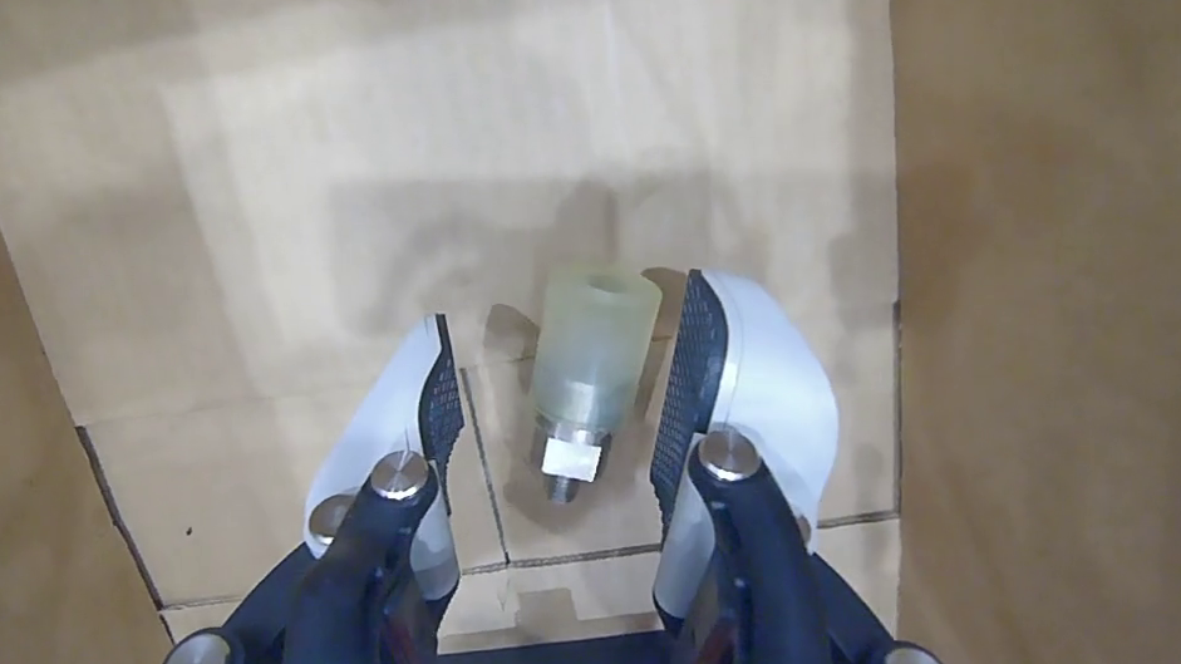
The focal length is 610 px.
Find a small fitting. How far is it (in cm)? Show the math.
Pixel: (586, 389)
Opposite edges: (535, 364), (637, 390)
Span in pixels = √((637 − 535)² + (390 − 364)²) = 105 px
Actual span ≈ 2.4 cm
Distance from the camera = focal length × actual span ÷ span in pixels = 610 × 2.4 ÷ 105 = 13.9 cm
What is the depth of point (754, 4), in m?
0.141
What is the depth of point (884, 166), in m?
0.155
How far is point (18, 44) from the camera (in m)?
0.137
